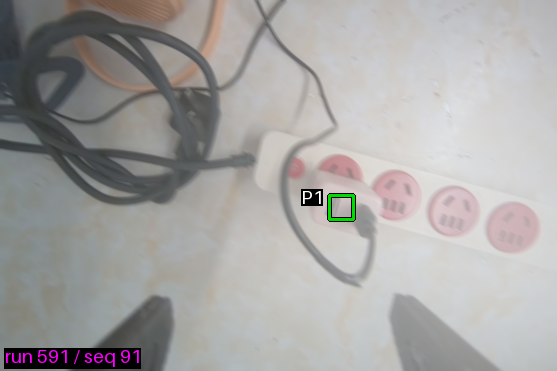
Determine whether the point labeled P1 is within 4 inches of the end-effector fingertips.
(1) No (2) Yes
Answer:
2
